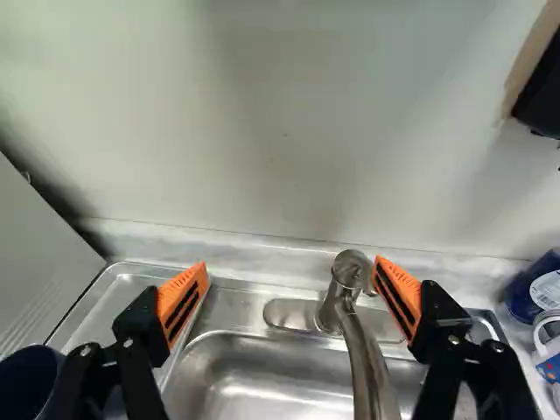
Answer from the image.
**How much extra depth does the blue container at (522, 302) have over pixel (485, 16) in cm? Number only.**
17.5

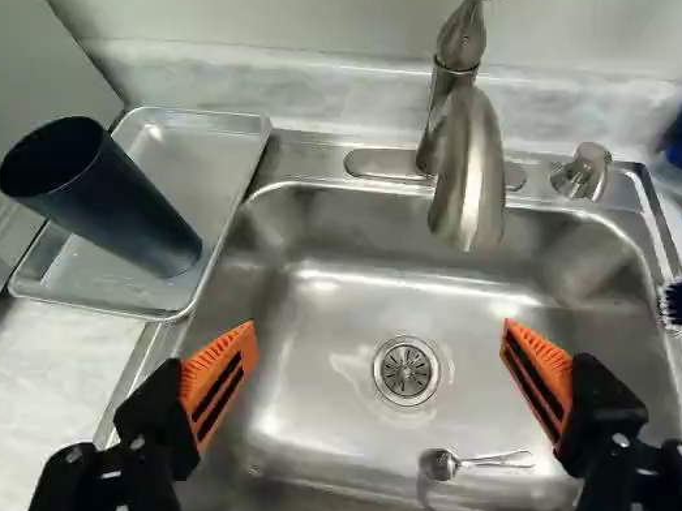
**How much extra depth does the tray at (194, 157) have over the tap at (470, 175) in cm? Number only.**
31.2

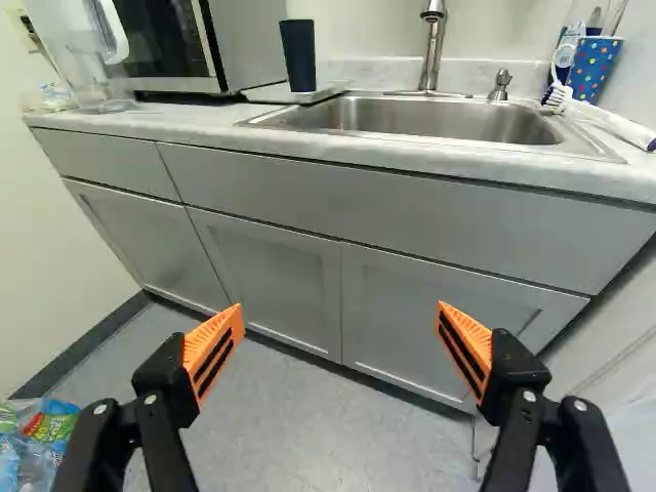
**How much extra depth does the polka-dot cup at (593, 70) have over the white brush at (612, 123) in cm? Number only.**
12.0

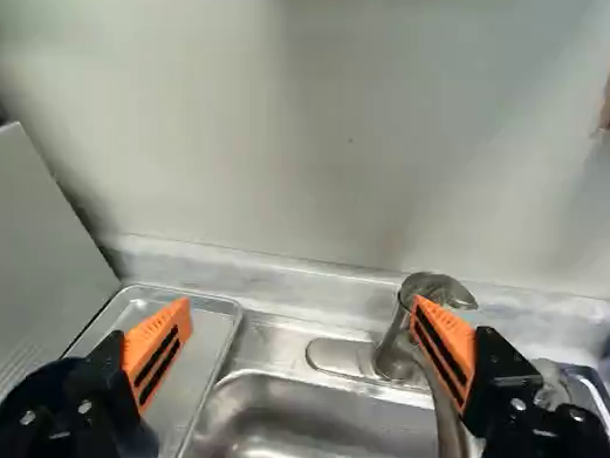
**How much extra depth does pixel (150, 203) have over the metal tray at (191, 388) in cm? Number only.**
6.3

